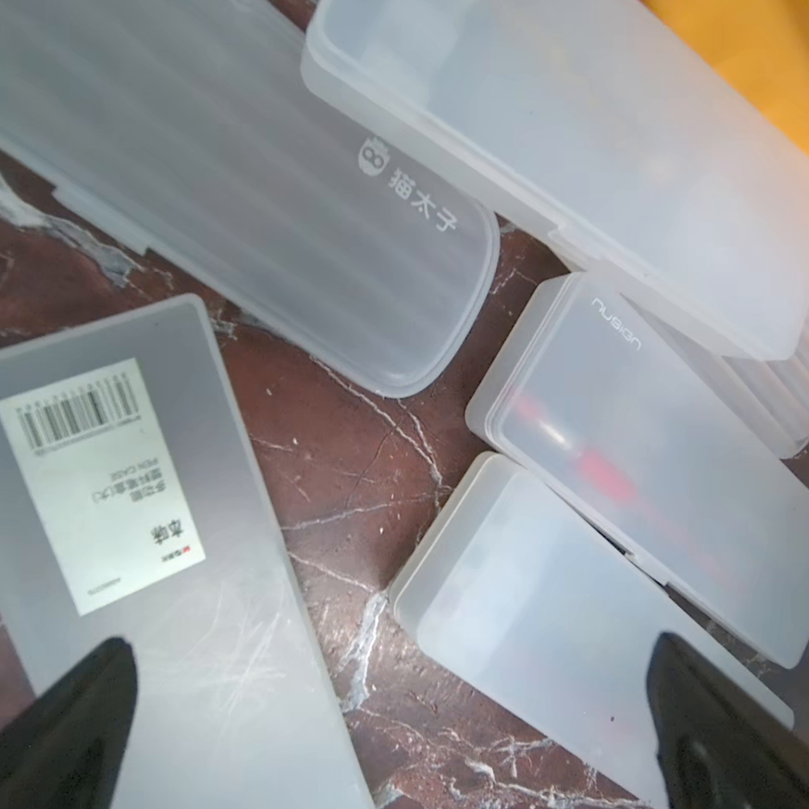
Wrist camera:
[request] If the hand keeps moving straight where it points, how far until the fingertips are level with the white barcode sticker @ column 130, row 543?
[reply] 4.0 cm in the pointing direction.
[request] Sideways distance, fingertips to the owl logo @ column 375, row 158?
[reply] About 0.5 cm left.
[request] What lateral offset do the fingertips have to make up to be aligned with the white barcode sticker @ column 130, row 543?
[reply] 6.8 cm left or so.
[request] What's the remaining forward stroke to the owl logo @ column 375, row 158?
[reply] Around 11.3 cm to go.
